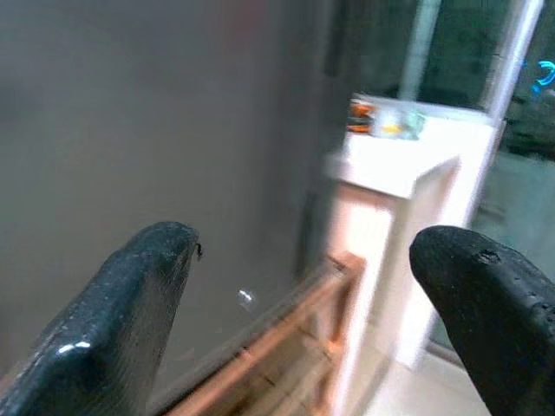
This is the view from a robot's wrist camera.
What's the z-distance of the surface at (314,347) from the camera? No need to be exact. -> 656 mm
Which object lies further away from the lens, the surface at (334,67) or the surface at (459,306)? -> the surface at (334,67)
Where along the depth axis is the surface at (373,145), counting from the camera? No need to be exact. -> 806 mm
I want the depth gap: how far behind the surface at (77,102) is the surface at (396,258)? No need to be exact. -> 548 mm
Work out how far the surface at (460,298) is from the camera's viewpoint. No need to be exact. -> 80 mm
